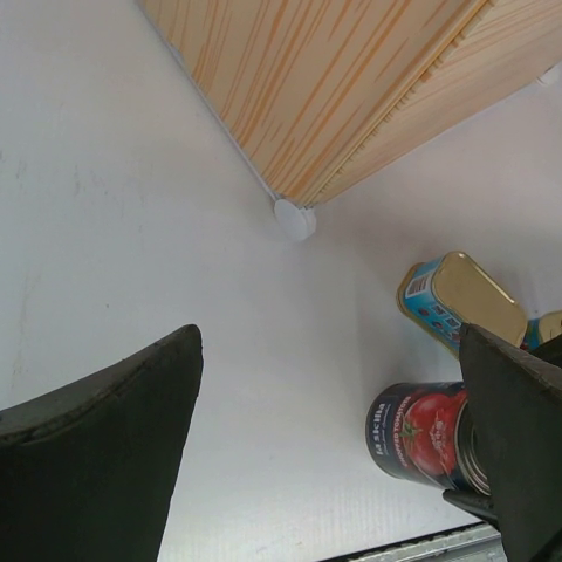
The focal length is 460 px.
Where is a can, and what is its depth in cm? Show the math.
Position in the image: (422, 438)
Endpoints: (425, 384), (427, 483)
Apparent size = √((427 − 425)² + (483 − 384)²) = 99 px
Actual size ≈ 6.4 cm
Depth = focal length × actual size ÷ apparent size = 460 × 6.4 ÷ 99 = 29.7 cm
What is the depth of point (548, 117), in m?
0.534
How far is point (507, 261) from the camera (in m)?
0.455
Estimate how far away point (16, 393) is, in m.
0.266
